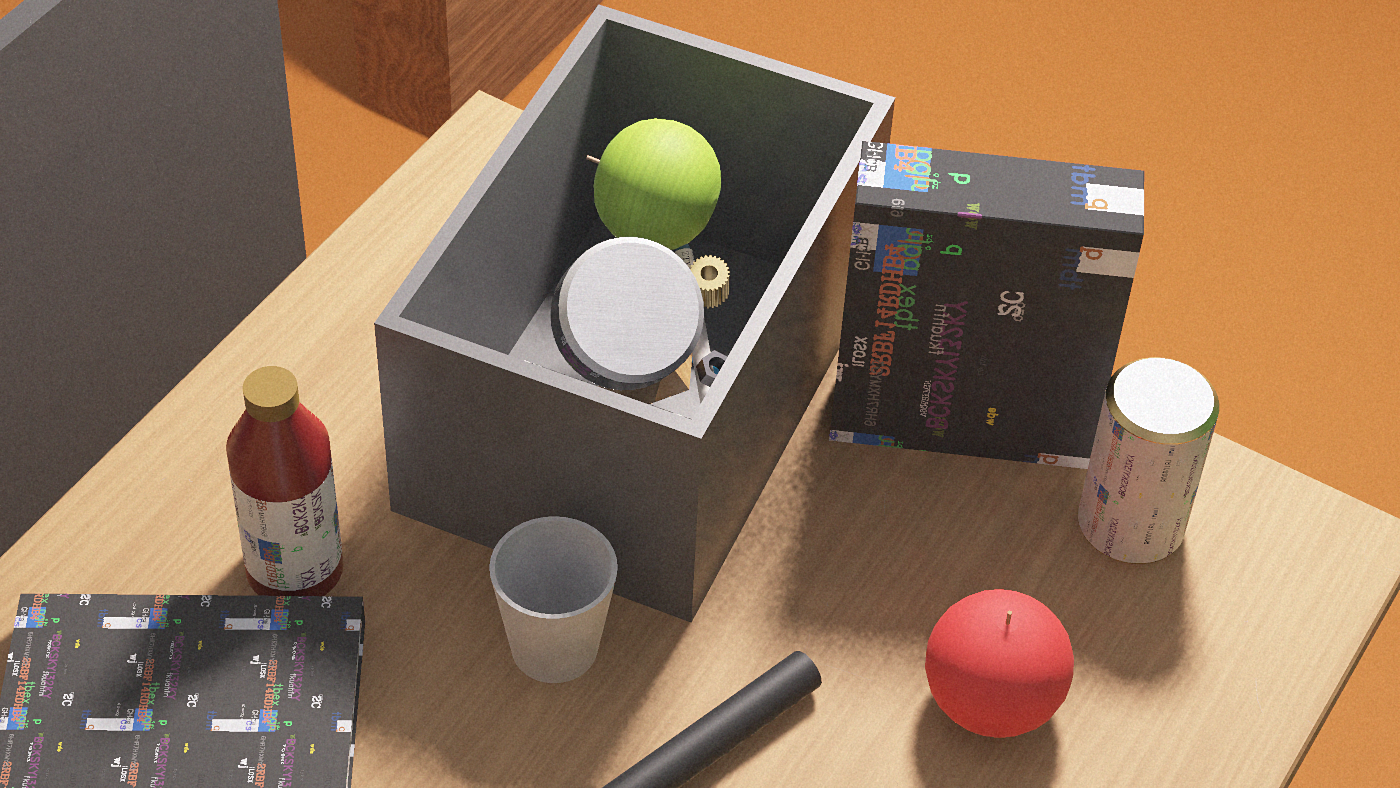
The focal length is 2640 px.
From where this photo was taken, how far away is the can located at <627, 313>?
4.9 feet

What distance is there between the can located at <627, 313> and the bottle located at <284, 490>?
0.7 feet

Estimate depth: the cup located at <553, 583>.
5.1 feet

which is deeper the spot at <130, 408> or the box located at <984, 302>
the spot at <130, 408>

Please tell me the depth of the bottle located at <284, 490> as seen from the camera.
4.9 feet

Judging from the image, how far is the cup located at <553, 583> from the box located at <984, 302>?
1.0 feet

Tell me how far into the scene the spot at <953, 386> sits, measured from the camera.
5.3 feet

